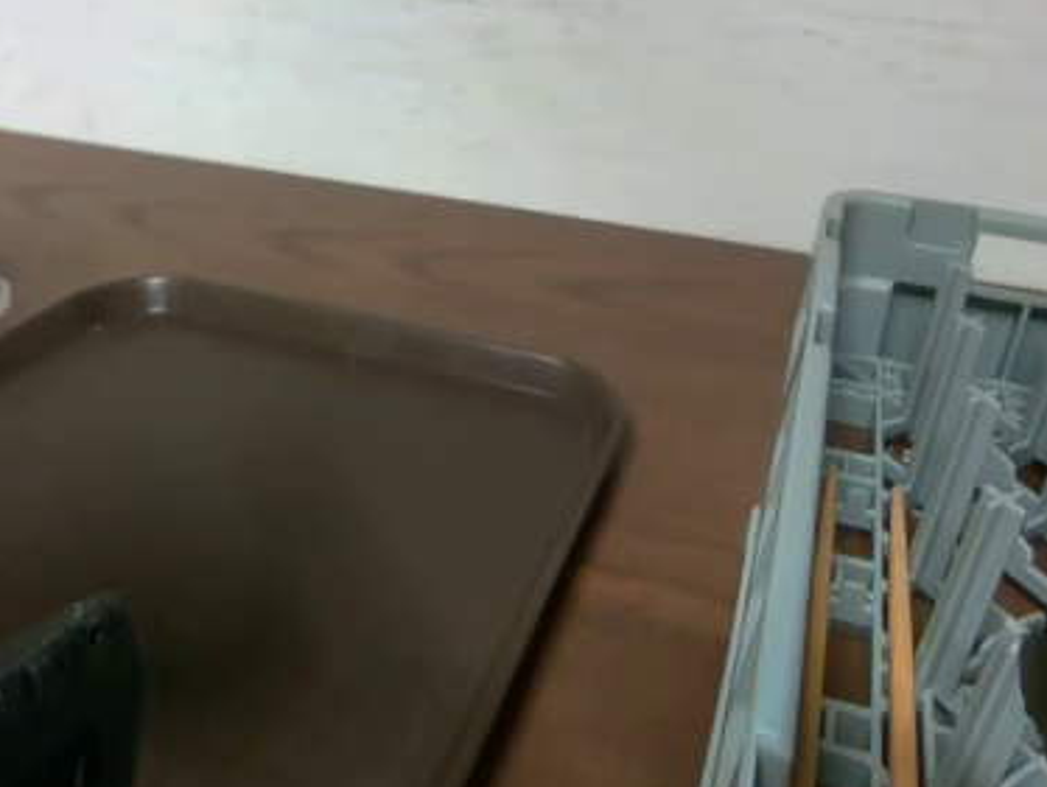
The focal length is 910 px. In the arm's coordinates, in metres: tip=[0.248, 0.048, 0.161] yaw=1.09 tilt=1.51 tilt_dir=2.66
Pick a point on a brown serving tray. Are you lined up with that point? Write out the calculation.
Brown serving tray: pixel (303, 469)
Where the gripper would land, going straight down: below the picture
Error right in the picture: about -0.110 m
Error up in the picture: about 0.241 m
Picture right, in the arm's axes = (cos(yaw), sin(yaw)) = (cos(1.09), sin(1.09)) = (0.462, 0.887)
Picture up, in the arm's axes = (-sin(yaw), cos(yaw)) = (-0.887, 0.462)
Move = error right * picture right + error up * picture up = -0.110 * (0.462, 0.887) + 0.241 * (-0.887, 0.462) = (-0.265, 0.014) m
Goal = tip + move = (0.248, 0.048) + (-0.265, 0.014) = (-0.017, 0.062) m
Length of the move = sqrt((-0.265)^2 + 0.014^2) = 0.265 m
Lined up (within 0.02 m)? 0.265 >= 0.02, so no
